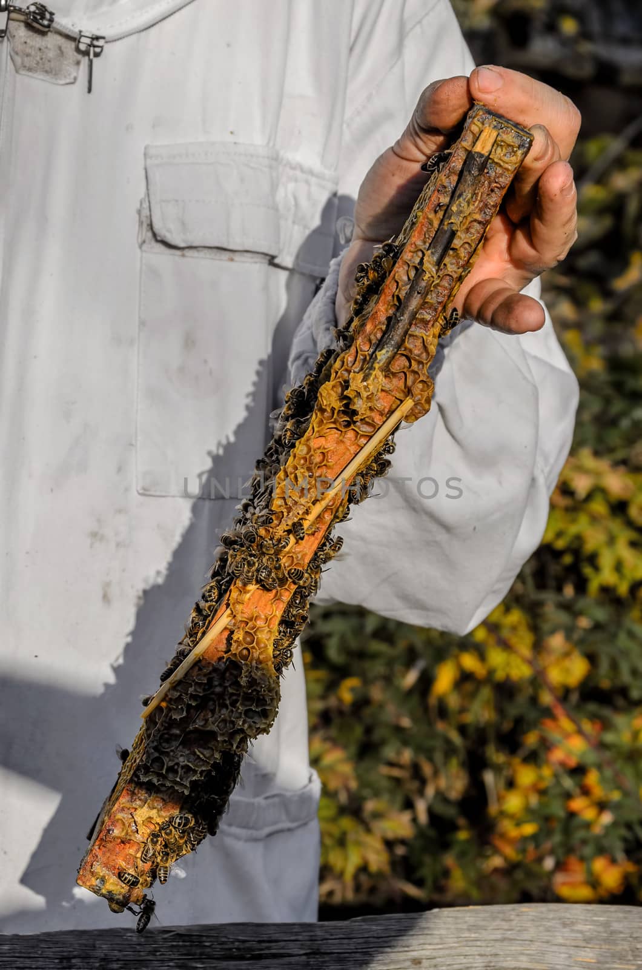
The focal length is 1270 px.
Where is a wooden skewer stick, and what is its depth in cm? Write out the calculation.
Location: (309, 519)
Edges: (143, 720), (411, 400)
Size in pixels = sqrt((411 - 143)^2 + (720 - 400)^2) = 417 px
Physical size ≈ 19.4 cm
Depth = focal length * physical size / size in pixels = 1270 * 19.4 / 417 = 59.1 cm
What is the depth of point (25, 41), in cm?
66.4
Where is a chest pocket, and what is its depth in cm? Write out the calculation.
Location: (220, 305)
Edges: (182, 495), (249, 145)
Size in pixels = sqrt((249 - 182)^2 + (495 - 145)^2) = 356 px
Physical size ≈ 20.0 cm
Depth = focal length * physical size / size in pixels = 1270 * 20.0 / 356 = 71.3 cm
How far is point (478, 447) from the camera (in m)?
0.728
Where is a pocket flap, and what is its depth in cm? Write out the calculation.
Location: (243, 202)
Edges: (148, 177), (334, 225)
Size in pixels = sqrt((334 - 148)^2 + (225 - 177)^2) = 192 px
Physical size ≈ 10.7 cm
Depth = focal length * physical size / size in pixels = 1270 * 10.7 / 192 = 70.8 cm
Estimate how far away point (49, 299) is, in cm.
68.3
